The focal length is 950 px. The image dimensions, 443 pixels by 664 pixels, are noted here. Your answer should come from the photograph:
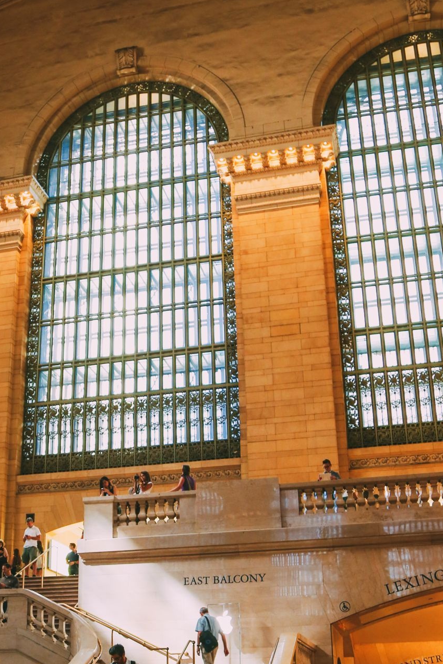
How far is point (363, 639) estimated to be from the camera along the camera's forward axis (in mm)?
17809

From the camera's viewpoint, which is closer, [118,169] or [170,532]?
[170,532]

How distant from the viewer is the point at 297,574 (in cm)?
1472

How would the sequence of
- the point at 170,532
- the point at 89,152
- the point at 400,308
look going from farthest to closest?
1. the point at 89,152
2. the point at 400,308
3. the point at 170,532

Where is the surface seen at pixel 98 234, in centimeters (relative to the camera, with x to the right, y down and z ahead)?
(-322, -252, 2499)

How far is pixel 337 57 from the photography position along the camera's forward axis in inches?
981

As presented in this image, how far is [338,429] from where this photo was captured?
20896 millimetres

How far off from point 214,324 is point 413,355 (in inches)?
187

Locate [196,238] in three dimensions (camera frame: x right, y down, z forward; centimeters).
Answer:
(-63, -233, 2419)

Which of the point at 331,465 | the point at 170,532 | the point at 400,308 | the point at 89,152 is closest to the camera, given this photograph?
the point at 170,532

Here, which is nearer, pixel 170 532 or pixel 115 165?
pixel 170 532

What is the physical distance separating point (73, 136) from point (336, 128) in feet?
24.3

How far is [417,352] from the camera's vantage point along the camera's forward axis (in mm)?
21701

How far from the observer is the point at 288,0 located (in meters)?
26.2

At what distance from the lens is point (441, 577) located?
14348mm

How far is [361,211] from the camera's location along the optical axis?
23519 millimetres

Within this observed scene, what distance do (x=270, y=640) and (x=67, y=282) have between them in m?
12.8

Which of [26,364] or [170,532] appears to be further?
[26,364]

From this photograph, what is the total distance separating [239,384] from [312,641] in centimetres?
844

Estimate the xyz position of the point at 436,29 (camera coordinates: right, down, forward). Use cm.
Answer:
(538, -755, 2513)

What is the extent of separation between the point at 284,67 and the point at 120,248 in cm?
617

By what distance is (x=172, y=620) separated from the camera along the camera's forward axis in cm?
1493

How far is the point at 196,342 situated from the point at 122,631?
32.5ft
